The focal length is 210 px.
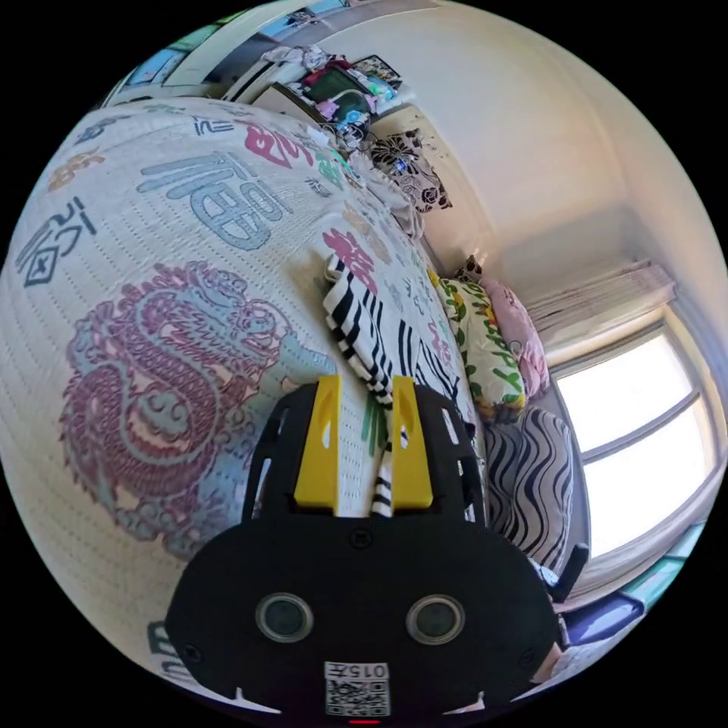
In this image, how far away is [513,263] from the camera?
78.75 inches

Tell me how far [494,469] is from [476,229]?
7.581 ft

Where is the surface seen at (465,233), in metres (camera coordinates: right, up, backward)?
(1.055, 1.503, -1.894)

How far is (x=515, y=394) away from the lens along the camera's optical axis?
120.8cm

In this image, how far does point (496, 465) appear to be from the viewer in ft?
3.830

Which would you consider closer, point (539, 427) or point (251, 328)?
point (251, 328)

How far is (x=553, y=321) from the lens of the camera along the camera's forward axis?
70.27 inches

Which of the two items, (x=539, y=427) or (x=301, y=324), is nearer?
(x=301, y=324)

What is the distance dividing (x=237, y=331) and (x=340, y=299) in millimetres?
134

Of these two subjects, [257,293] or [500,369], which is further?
[500,369]

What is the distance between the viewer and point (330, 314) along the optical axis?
10.36 inches

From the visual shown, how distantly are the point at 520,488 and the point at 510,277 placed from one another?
235.6 centimetres

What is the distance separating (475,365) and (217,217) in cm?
147.5

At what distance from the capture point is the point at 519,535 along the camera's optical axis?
2.185 feet

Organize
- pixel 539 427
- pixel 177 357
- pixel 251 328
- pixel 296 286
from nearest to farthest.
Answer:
1. pixel 177 357
2. pixel 251 328
3. pixel 296 286
4. pixel 539 427

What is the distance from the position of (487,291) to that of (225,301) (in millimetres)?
2136

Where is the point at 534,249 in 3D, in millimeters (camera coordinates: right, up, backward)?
(1949, 1443, -1811)

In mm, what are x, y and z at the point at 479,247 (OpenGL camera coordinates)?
(1245, 1393, -1974)

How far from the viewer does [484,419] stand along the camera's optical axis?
138.4 cm

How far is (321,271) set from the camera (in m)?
0.317

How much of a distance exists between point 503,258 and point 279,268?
106.39 inches

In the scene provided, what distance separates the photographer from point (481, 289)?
1.786 m

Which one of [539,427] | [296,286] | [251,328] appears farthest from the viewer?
[539,427]
